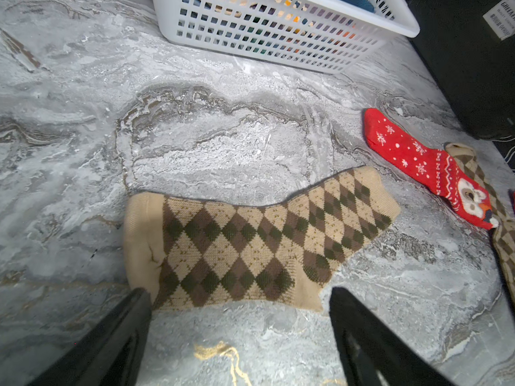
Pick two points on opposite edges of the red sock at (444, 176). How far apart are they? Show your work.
Physical span ≈ 25.0 cm
Edge pixels: (364, 116), (492, 213)
Span in the image = √((492 − 364)² + (213 − 116)²) = 161 px
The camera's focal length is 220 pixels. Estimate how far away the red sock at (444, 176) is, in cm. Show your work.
Depth = focal length × physical span / span in the image = 220 × 25.0 / 161 = 34.2 cm
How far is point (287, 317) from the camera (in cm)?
18.9
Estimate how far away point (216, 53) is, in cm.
28.5
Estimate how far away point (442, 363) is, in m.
0.22
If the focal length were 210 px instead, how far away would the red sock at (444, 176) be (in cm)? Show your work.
Depth = focal length × physical span / span in the image = 210 × 25.0 / 161 = 32.6 cm
